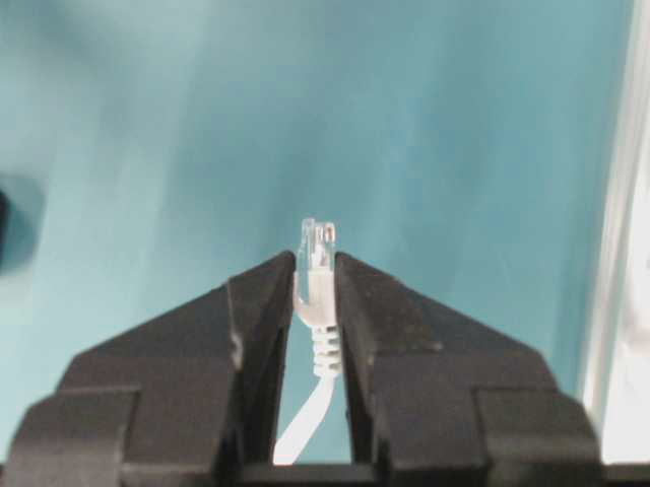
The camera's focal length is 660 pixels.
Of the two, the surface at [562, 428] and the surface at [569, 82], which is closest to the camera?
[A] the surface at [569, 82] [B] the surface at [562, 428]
B
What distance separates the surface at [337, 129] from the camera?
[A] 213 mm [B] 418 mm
A
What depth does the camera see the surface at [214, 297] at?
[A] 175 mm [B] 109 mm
B
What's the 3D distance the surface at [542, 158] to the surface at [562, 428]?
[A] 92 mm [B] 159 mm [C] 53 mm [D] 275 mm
B
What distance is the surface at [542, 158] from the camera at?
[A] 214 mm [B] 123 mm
A
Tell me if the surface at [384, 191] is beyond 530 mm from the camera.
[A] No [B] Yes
A
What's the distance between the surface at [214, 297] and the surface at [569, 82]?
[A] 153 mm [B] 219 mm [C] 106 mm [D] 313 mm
A
